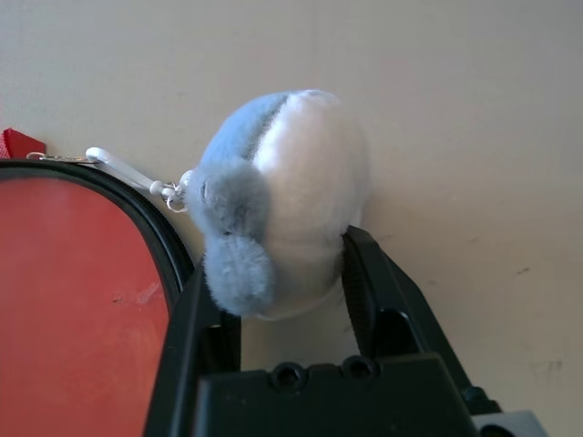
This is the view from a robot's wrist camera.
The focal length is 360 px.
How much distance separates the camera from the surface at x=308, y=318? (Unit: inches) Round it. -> That's 7 in.
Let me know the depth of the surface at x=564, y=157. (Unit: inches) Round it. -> The depth is 9 in.
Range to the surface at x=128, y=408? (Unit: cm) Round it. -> That's 15 cm.
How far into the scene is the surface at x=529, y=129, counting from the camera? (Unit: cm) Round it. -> Somewhere near 22 cm.
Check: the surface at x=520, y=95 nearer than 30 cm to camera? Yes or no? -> Yes
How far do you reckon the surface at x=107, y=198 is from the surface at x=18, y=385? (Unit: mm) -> Straight line: 90 mm.
